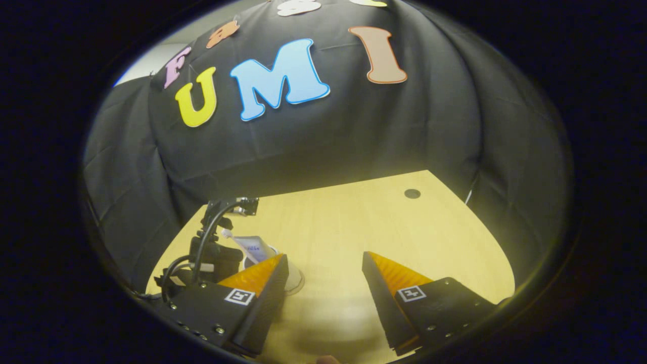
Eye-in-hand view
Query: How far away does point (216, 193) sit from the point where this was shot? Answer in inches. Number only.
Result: 30.4
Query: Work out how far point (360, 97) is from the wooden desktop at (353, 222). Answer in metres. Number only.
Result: 0.478
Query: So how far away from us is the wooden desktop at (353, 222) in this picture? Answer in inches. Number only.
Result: 18.8
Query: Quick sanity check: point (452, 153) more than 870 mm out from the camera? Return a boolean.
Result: false
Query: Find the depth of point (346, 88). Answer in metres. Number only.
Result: 0.466
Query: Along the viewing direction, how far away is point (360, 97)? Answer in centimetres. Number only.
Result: 48.3
